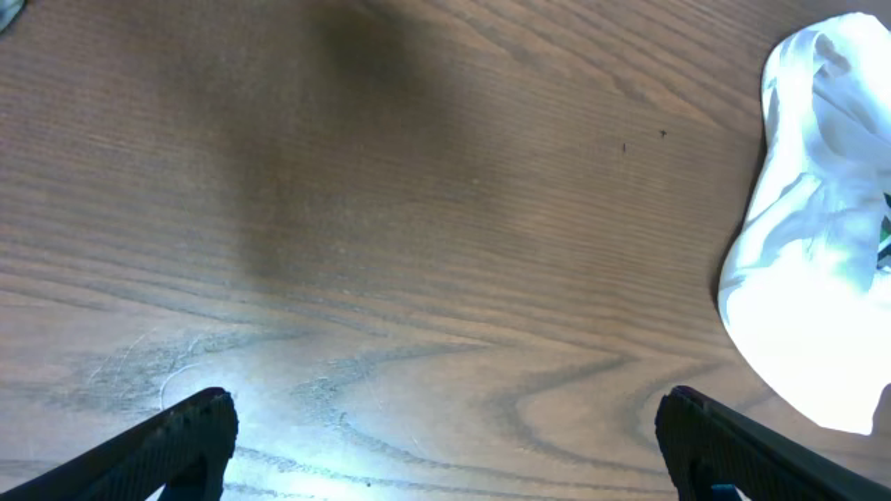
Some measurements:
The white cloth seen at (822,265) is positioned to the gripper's right.
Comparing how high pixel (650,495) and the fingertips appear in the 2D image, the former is lower.
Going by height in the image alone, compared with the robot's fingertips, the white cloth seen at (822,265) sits higher.
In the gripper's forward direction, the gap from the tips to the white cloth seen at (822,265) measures 25.6 cm.
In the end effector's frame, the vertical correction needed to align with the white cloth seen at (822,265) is 10.0 cm down.
